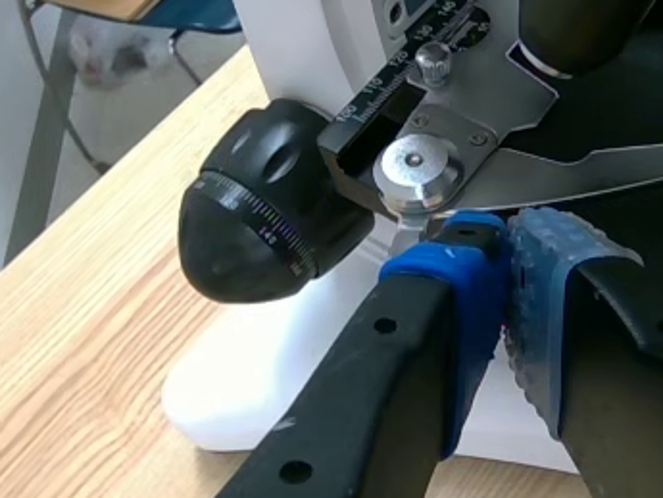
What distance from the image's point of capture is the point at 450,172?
145 millimetres

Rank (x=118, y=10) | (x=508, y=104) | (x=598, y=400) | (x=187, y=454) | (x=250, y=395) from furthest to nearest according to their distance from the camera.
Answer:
(x=118, y=10)
(x=187, y=454)
(x=250, y=395)
(x=508, y=104)
(x=598, y=400)

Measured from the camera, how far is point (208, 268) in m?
0.225

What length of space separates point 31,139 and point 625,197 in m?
1.473

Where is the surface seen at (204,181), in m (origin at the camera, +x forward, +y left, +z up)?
(0.227, 0.036, 0.020)

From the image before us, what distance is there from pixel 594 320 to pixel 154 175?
37.9cm

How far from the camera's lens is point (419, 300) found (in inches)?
3.85

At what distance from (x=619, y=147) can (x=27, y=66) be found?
146.3 centimetres

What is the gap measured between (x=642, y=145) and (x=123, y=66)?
1.640 meters

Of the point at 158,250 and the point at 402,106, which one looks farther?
the point at 158,250

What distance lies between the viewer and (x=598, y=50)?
131 mm

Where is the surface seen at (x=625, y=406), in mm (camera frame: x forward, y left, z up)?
(89, -36, -20)

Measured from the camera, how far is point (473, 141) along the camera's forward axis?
0.154m

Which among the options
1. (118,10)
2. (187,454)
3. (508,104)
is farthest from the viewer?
(118,10)

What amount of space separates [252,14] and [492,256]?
0.383 ft

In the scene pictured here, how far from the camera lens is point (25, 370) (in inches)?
15.50

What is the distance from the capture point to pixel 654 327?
8.6cm

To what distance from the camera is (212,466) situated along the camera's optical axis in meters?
0.337

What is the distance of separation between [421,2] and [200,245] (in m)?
0.092

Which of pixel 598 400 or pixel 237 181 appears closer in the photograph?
pixel 598 400

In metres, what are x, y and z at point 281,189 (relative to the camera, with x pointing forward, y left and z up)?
(0.219, 0.014, 0.017)

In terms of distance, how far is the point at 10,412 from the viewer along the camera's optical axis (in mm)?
382

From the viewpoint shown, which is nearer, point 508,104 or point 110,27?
point 508,104
